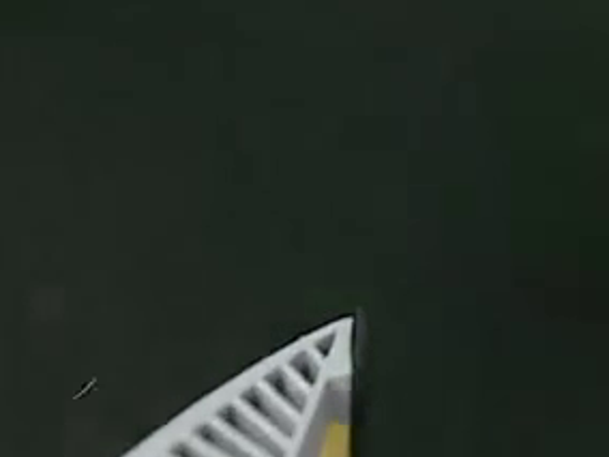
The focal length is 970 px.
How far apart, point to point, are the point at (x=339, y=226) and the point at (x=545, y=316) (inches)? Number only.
2.9
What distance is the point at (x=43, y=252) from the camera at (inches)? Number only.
13.4
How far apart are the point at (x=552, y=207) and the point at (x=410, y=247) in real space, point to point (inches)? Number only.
1.9
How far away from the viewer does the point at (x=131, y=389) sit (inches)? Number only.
12.6
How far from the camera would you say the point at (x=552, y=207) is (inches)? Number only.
12.6
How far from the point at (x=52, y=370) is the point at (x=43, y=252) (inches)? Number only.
1.5
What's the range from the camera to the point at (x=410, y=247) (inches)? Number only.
12.7
